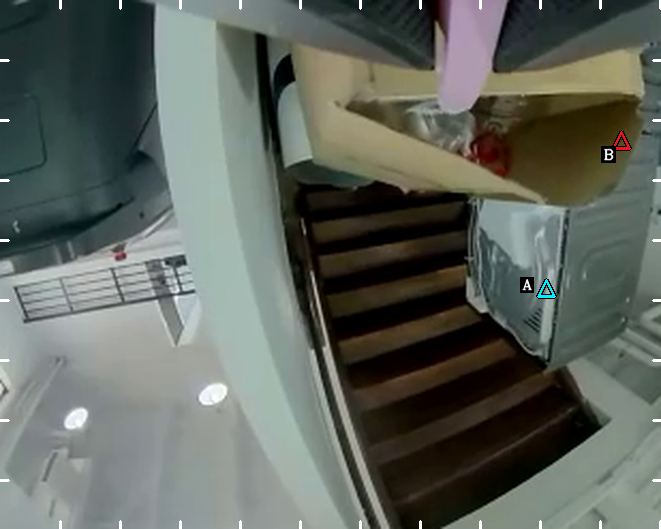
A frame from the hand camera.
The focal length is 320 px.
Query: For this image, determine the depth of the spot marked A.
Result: 84.3 cm.
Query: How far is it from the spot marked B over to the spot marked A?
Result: 59.0 cm.
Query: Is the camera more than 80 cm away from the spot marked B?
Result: No.
